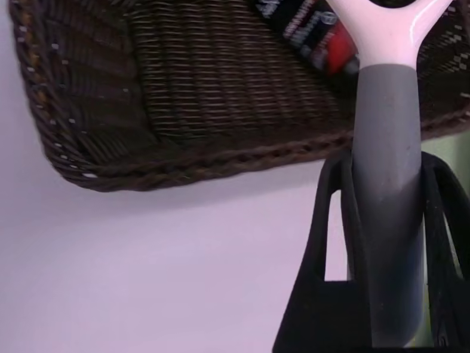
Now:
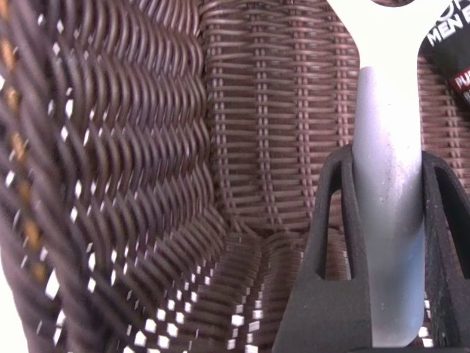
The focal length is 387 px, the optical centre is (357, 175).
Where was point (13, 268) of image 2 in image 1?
[34, 109]
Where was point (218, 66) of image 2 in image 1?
[142, 48]
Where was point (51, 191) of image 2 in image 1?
[49, 75]
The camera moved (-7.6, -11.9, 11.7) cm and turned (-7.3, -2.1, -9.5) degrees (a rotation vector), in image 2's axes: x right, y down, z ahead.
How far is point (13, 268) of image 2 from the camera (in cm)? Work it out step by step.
Same point in image 1: (34, 109)
Lens distortion: too large to triangulate
Depth by eye ≈ 9.9 cm
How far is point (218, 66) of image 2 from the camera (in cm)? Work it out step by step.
Same point in image 1: (142, 48)
Lens distortion: small
With the camera's turn undone = (142, 48) rotated by (7.3, 2.1, 9.5) degrees = (177, -41)
Shift in y = -41 - 66 = -107 px
Pixels from centre = -41 - 175 = -216 px
Depth = (focal length × move down - pixels from centre × move ahead) / shift = (387 × (-11.9) - (-216) × 11.7) / (-107) = (-4605.3 - (-2527.2)) / (-107) = -2078.1 / (-107) = 19.4 cm
